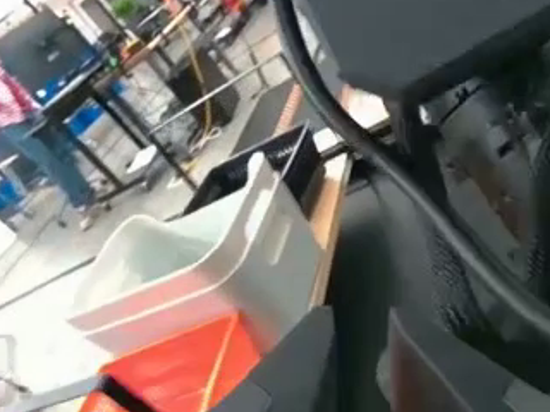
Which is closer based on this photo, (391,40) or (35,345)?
(391,40)

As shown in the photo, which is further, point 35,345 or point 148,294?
point 35,345

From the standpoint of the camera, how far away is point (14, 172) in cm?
534.7

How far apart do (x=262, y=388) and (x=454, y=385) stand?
25mm

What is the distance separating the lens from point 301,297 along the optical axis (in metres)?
0.438

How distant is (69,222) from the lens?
5.003 metres

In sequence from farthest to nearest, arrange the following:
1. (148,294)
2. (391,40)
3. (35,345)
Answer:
(35,345) > (148,294) > (391,40)

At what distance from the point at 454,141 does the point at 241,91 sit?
4.358 m

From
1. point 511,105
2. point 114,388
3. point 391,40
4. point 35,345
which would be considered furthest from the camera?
point 35,345

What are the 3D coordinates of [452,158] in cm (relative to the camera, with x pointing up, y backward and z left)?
(1.6, -19.2, -6.2)

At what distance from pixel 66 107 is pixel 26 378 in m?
1.884

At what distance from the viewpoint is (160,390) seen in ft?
1.491

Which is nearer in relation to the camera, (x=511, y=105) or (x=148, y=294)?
(x=511, y=105)

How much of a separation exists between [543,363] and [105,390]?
0.667 feet

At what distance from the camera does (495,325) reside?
0.489 feet

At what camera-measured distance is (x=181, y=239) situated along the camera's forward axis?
1.805 feet

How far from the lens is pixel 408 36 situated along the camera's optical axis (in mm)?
112

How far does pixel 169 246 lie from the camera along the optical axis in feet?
1.830

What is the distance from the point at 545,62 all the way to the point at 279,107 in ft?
11.858

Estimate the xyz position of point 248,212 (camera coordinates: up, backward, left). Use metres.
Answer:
(-0.005, -0.410, 0.019)

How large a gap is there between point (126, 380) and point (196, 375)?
6.4cm

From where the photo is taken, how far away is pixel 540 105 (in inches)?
6.07

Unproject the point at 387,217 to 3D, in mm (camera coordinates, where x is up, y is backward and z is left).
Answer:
(-12, -559, -115)
